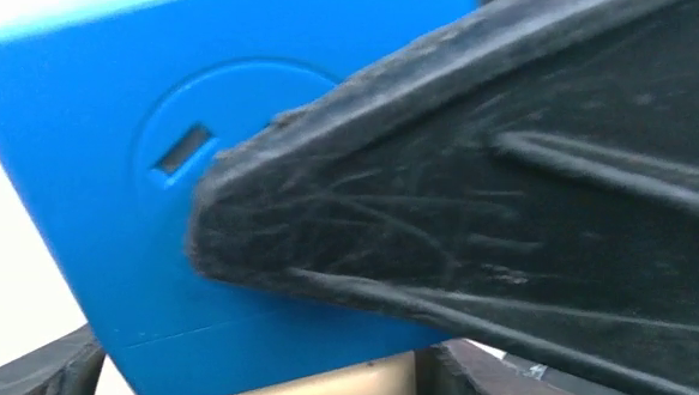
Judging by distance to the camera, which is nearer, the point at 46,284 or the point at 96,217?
the point at 96,217

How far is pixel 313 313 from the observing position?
7.2 cm

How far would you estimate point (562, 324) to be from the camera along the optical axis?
64mm

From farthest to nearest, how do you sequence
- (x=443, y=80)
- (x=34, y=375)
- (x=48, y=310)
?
(x=48, y=310) → (x=34, y=375) → (x=443, y=80)

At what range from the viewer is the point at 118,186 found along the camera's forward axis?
5.8 cm

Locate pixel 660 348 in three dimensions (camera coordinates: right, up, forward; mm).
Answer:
(38, -19, 65)

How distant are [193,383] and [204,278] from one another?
0.02m

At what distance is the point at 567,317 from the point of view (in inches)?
2.55

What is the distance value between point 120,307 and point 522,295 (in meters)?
0.05

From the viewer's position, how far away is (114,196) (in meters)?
0.06

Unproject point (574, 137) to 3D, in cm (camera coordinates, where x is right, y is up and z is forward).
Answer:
(2.3, 0.6, 5.5)

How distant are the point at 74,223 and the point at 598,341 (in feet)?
0.21

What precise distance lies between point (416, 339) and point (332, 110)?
0.04 metres

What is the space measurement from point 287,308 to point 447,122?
34mm

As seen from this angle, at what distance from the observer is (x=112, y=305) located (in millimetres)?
65

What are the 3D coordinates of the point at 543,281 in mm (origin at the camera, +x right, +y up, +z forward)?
(23, -10, 63)

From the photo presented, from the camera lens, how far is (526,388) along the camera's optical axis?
0.08m

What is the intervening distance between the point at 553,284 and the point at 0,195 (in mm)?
483

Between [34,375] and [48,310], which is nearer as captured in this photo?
[34,375]

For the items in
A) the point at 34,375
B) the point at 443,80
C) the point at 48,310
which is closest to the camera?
the point at 443,80

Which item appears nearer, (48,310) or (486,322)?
(486,322)

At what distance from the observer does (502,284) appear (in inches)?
2.46

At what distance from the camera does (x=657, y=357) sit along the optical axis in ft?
0.21
